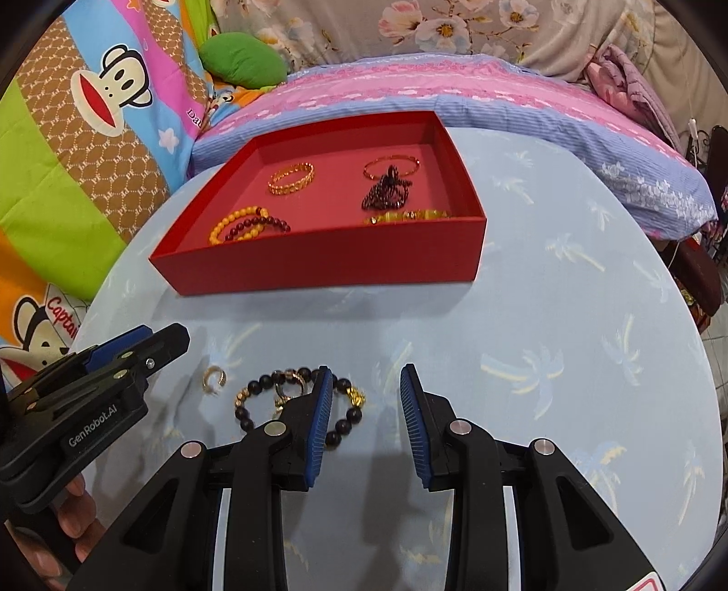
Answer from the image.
For this image, is the point at column 194, row 333 less than 10 centimetres away from the camera? Nope
Say which is nearer to the lens: the point at column 383, row 404 or the point at column 135, row 367. The point at column 135, row 367
Which sits closer to the camera, the point at column 345, row 405 or the point at column 570, row 281, in this frame? The point at column 345, row 405
Quick one: the point at column 255, row 174 nearer the lens than the point at column 256, row 225? Nope
